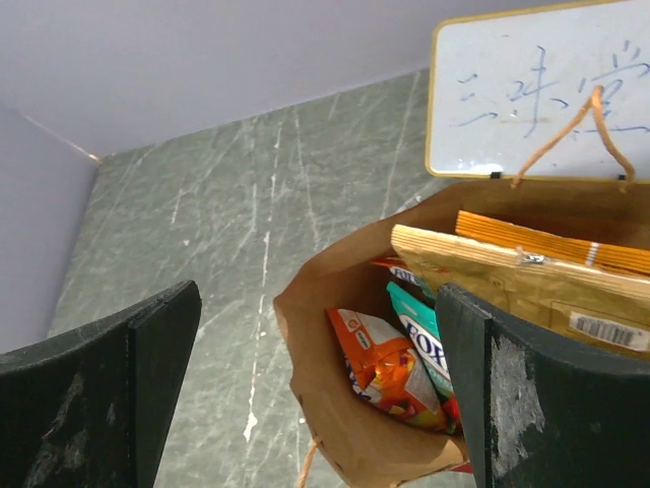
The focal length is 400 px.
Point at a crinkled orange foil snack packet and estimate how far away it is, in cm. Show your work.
Position in the image: (389, 376)
Edge pixels: (352, 384), (416, 355)
Span in the image = √((416 − 352)² + (384 − 355)²) = 70 px
Real span ≈ 7.0 cm
Depth = focal length × real span ÷ span in the image = 400 × 7.0 ÷ 70 = 40.0 cm
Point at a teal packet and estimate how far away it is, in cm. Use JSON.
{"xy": [416, 315], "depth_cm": 39.9}
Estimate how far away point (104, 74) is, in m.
0.740
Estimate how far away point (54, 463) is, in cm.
7.3
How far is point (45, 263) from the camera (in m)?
0.852
